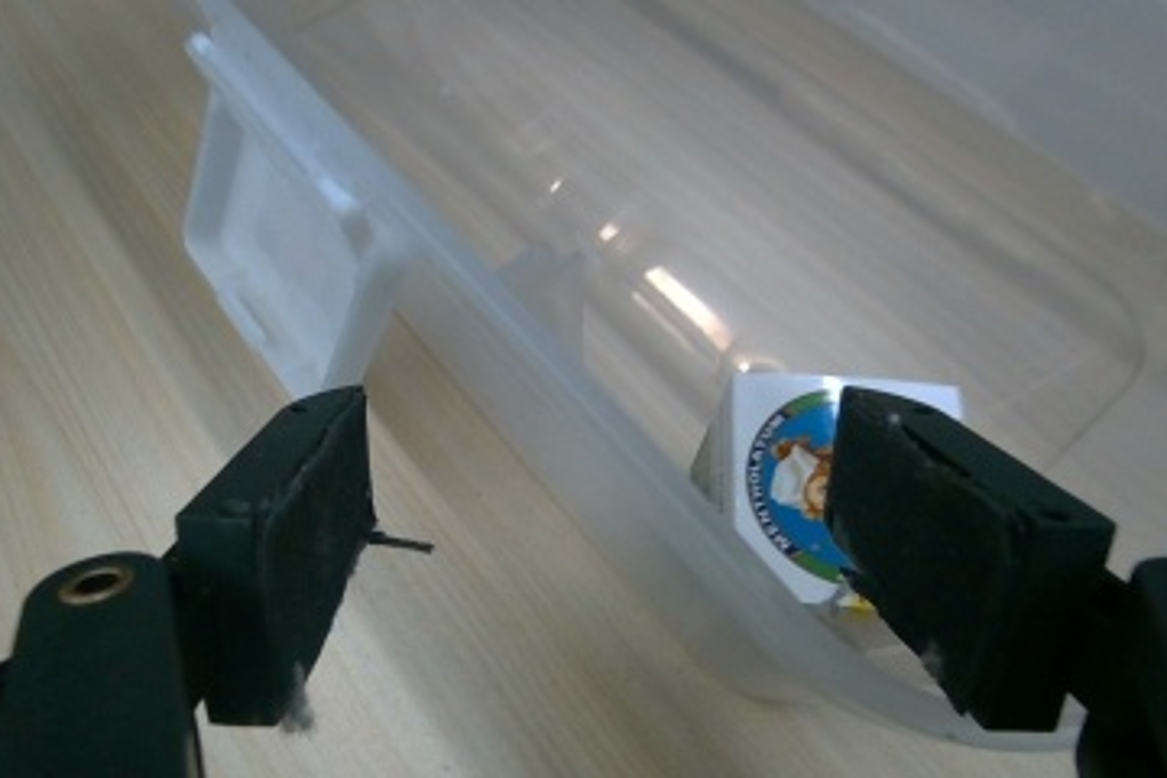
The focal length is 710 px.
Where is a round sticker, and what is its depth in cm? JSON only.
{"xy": [792, 442], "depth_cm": 13.5}
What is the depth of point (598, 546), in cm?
19.6
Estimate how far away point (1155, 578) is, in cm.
6.5
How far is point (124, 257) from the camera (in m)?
0.250
